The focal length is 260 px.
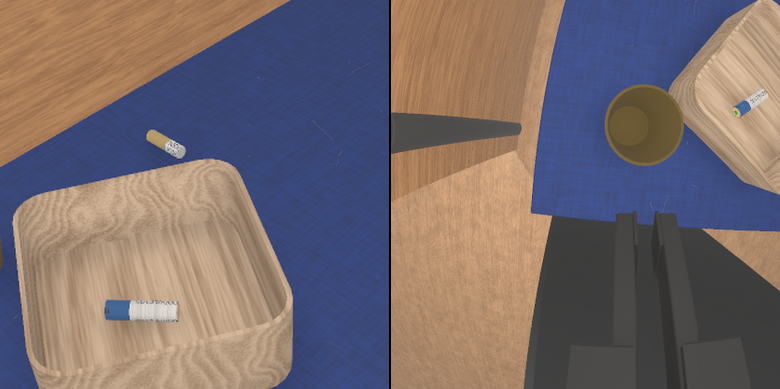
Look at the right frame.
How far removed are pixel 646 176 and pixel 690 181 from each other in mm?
66

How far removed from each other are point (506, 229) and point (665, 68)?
1184mm

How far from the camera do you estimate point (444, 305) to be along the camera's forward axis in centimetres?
141.2

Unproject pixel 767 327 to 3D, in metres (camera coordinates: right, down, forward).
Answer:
(0.465, 0.368, 0.494)

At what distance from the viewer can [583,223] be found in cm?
118.6

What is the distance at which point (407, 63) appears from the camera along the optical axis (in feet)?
0.91

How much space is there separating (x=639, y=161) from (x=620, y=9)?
213 millimetres

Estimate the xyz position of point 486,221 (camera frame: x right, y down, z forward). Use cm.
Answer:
(-52.3, 14.3, 128.6)

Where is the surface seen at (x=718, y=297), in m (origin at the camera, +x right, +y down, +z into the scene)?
(0.388, 0.317, 0.658)

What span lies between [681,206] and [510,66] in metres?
0.78

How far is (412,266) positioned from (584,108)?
1612 mm

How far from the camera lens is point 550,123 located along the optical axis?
31.1 centimetres

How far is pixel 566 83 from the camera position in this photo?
0.30m

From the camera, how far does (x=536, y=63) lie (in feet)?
3.63

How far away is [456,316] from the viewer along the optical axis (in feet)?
4.71

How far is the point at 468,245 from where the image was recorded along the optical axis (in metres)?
1.31

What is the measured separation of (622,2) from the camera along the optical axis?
27.3cm

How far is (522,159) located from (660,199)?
3.220ft
